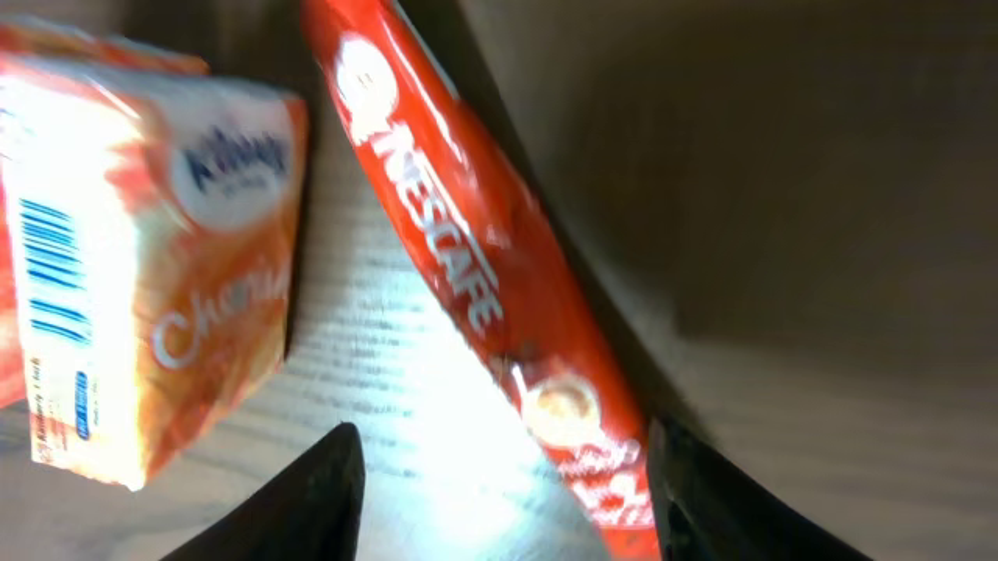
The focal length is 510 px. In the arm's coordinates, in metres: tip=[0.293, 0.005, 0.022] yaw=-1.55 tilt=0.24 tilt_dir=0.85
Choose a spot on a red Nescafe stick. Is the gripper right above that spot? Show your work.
Red Nescafe stick: at (470, 223)
Going straight down, the gripper lands at: (511, 405)
Offset right in the image ~ -0.009 m
Offset up in the image ~ 0.042 m
Image right, in the arm's axes = (cos(yaw), sin(yaw)) = (cos(-1.55), sin(-1.55)) = (0.021, -1.000)
Image up, in the arm's axes = (-sin(yaw), cos(yaw)) = (1.000, 0.021)
Move = offset right * image right + offset up * image up = -0.009 * (0.021, -1.000) + 0.042 * (1.000, 0.021) = (0.042, 0.010) m
Target = tip + move = (0.293, 0.005) + (0.042, 0.010) = (0.335, 0.015) m
Distance to move = sqrt(0.042**2 + 0.010**2) = 0.043 m
Lined up (within 0.02 m)? 0.043 >= 0.02, so no
